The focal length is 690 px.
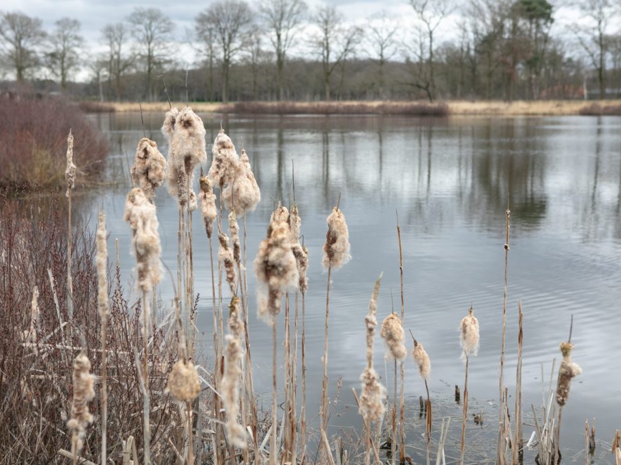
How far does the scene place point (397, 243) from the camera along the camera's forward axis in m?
9.01

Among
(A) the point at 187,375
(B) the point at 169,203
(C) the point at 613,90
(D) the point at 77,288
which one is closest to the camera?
(A) the point at 187,375

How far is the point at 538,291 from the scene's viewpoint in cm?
691

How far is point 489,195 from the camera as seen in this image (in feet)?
43.0

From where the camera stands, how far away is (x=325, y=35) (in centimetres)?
5696

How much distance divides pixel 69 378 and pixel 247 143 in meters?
20.8

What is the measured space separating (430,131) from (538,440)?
25210mm

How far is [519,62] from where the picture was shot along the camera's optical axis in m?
53.3

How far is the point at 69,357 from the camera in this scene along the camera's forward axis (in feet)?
9.48

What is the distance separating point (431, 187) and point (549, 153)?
733 cm

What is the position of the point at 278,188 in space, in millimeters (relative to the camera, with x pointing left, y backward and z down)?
(606, -13103, -838)

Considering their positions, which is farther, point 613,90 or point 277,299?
point 613,90

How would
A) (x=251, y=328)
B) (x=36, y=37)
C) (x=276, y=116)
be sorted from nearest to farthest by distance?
(x=251, y=328) < (x=276, y=116) < (x=36, y=37)

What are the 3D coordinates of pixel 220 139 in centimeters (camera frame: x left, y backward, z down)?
(34, -261, -35)

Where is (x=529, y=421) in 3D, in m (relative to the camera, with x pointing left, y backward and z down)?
(-1.34, -4.27, 1.16)

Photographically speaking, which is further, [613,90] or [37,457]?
[613,90]

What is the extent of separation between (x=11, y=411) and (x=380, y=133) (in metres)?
25.1

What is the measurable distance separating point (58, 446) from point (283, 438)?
1591 mm

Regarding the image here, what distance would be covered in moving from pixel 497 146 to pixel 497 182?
7440 mm

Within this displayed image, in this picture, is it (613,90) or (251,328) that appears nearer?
(251,328)

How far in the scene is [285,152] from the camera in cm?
2024

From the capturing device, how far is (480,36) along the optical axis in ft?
180

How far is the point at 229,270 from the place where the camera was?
7.92ft
